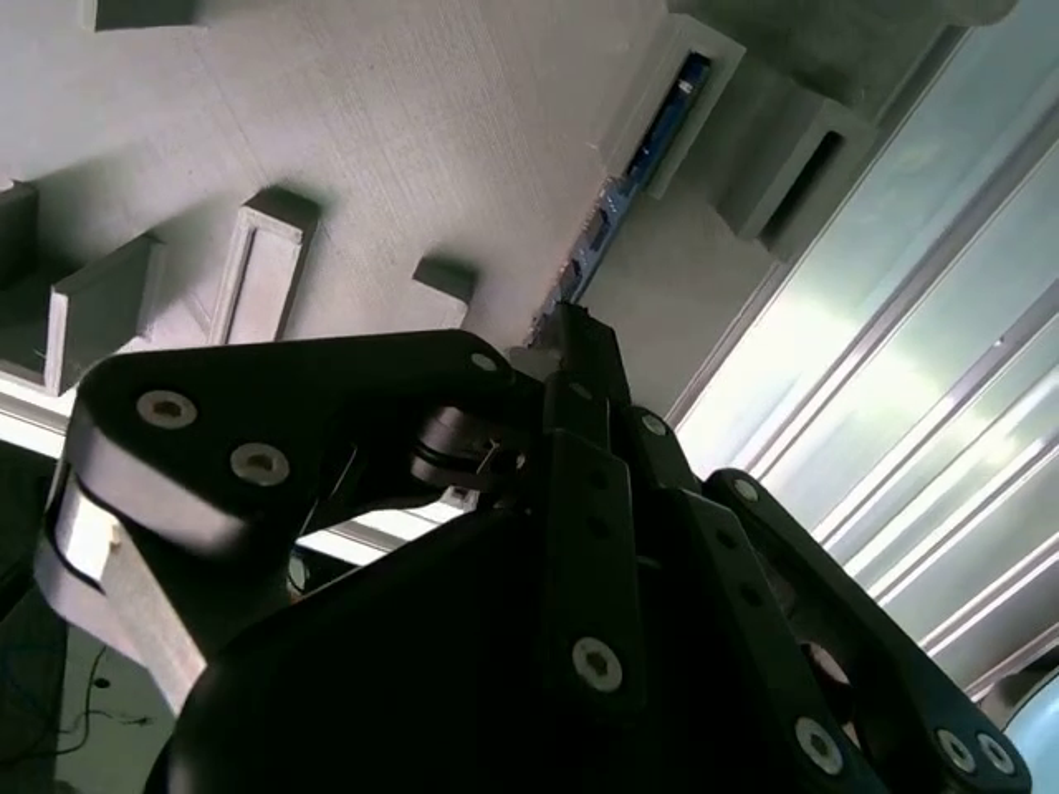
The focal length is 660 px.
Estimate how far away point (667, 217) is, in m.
0.178
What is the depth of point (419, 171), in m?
0.173
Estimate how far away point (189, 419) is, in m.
0.077
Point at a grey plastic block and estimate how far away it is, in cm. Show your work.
Pixel: (277, 222)
Endpoints: (227, 260), (296, 282)
Size in the image = √((296 - 227)² + (282 - 260)²) = 72 px
True size ≈ 1.8 cm
Depth = focal length · true size / size in the image = 660 · 1.8 / 72 = 16.5 cm
